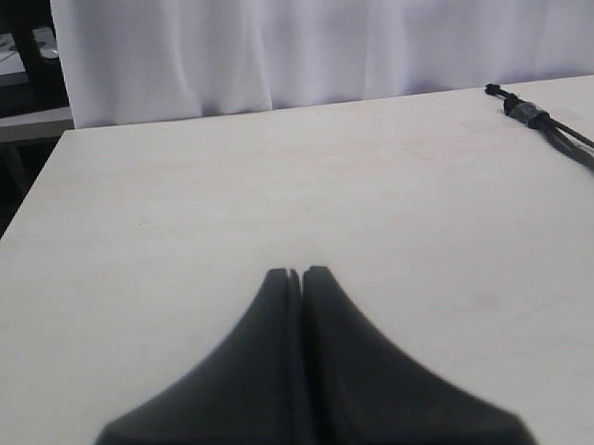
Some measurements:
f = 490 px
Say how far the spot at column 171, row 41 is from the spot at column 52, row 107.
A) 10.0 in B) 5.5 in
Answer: A
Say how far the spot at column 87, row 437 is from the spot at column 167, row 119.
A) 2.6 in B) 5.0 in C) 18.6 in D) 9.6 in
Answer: C
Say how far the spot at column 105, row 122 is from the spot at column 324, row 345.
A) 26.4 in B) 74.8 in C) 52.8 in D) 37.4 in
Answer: A
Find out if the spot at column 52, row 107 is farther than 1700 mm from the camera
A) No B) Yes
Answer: A
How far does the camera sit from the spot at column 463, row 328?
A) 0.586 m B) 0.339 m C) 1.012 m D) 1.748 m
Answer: B
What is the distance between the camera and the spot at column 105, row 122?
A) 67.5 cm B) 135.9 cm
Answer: A
